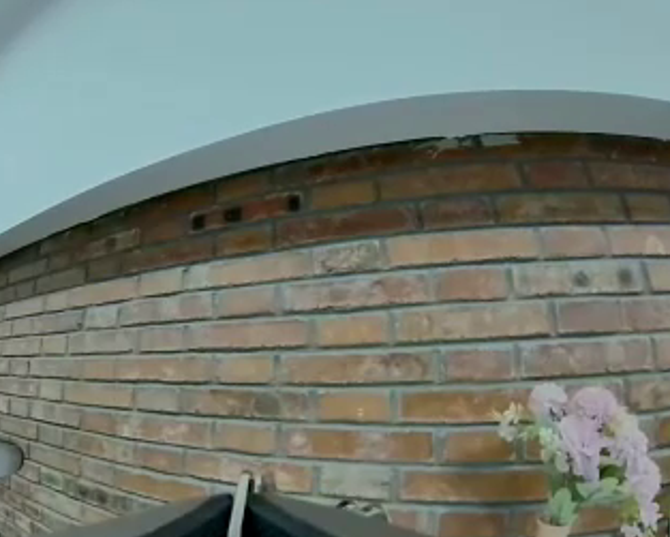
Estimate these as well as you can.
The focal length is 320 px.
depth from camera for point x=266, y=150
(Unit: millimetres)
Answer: Roughly 510 mm
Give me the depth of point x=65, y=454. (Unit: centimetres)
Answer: Roughly 48.3 cm
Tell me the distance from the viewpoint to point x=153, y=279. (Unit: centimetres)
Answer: Roughly 57.7 cm
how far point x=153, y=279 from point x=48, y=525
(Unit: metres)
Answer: Roughly 0.715 m
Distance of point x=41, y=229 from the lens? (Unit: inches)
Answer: Roughly 23.2 in
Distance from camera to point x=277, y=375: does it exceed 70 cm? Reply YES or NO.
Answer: NO
